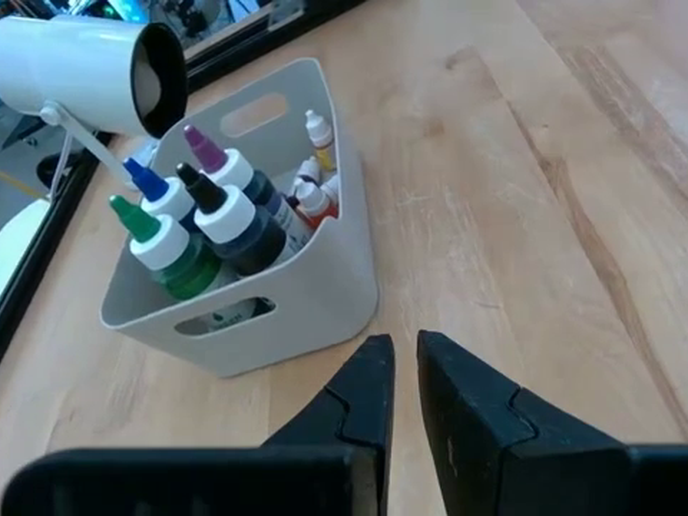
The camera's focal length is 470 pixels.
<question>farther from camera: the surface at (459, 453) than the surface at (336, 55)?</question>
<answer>no</answer>
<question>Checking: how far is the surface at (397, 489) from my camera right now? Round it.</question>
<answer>about 21 cm</answer>
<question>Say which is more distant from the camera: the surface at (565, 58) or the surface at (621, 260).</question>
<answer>the surface at (565, 58)</answer>
